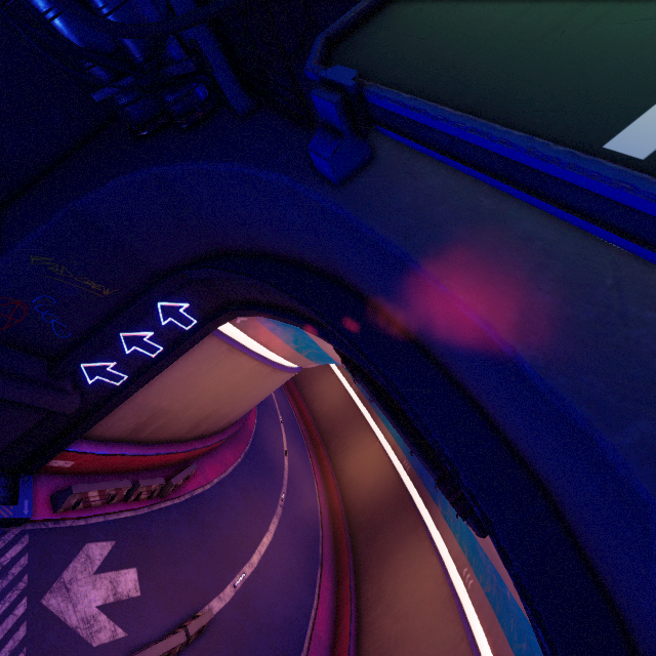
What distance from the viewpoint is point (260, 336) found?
43.3ft

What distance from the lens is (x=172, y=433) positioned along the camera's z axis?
620 inches

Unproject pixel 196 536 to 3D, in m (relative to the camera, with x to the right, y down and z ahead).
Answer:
(-6.32, 10.01, 15.73)

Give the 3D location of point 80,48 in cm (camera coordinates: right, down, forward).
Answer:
(-351, -396, 465)

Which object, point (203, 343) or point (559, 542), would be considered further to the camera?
point (203, 343)

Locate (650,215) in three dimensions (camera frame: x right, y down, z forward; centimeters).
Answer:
(174, -61, 177)

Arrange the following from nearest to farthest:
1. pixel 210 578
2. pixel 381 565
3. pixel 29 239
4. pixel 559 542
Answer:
pixel 559 542 < pixel 29 239 < pixel 210 578 < pixel 381 565

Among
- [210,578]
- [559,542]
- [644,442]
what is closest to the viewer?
[644,442]

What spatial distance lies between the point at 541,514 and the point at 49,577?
13.5 metres

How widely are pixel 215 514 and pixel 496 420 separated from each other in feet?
60.9

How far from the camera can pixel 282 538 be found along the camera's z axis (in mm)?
21953

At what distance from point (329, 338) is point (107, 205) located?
230 inches

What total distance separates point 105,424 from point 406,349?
1242 cm

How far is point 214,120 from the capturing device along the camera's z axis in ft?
20.3

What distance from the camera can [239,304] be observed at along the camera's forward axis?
10469mm

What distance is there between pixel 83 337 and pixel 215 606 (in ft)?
42.0

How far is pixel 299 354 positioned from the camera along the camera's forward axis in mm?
16125

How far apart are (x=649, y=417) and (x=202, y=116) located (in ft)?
24.9

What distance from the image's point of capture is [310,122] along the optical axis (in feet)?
13.7

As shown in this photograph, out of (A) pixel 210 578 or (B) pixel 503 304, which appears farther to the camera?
(A) pixel 210 578

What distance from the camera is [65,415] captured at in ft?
33.9

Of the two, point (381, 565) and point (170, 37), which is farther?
point (381, 565)

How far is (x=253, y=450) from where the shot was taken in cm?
2730
